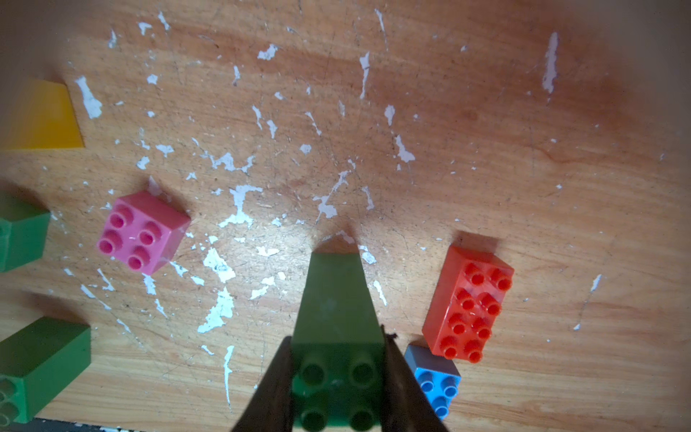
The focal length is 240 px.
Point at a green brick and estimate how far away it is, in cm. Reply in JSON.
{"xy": [337, 345], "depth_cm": 7.9}
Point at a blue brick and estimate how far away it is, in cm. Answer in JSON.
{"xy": [435, 371], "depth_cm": 15.7}
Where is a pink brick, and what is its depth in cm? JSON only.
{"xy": [145, 228], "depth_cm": 12.7}
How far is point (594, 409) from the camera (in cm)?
19.1
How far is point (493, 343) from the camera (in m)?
0.175
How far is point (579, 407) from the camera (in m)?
0.190
